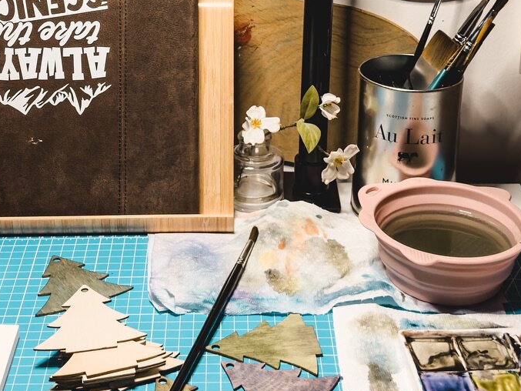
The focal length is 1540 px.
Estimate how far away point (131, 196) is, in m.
1.120
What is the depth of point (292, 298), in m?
1.036
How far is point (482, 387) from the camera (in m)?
0.934
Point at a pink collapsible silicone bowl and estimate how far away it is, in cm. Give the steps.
Pixel: (444, 267)
Endpoints: (359, 210), (514, 263)
Apparent size = sqrt((514 - 359)^2 + (263 - 210)^2) = 164 px
Real size: about 10.9 cm
Depth = focal length * real size / apparent size = 1540 * 10.9 / 164 = 102.4 cm
